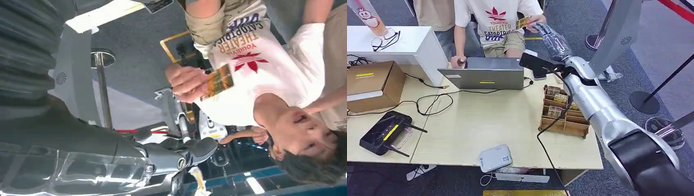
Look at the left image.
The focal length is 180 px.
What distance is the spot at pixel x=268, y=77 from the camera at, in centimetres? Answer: 67.5 cm
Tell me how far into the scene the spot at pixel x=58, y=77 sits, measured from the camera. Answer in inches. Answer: 49.5 in
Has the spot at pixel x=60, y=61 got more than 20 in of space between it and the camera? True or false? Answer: true
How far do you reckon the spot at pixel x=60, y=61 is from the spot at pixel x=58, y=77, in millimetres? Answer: 120 mm
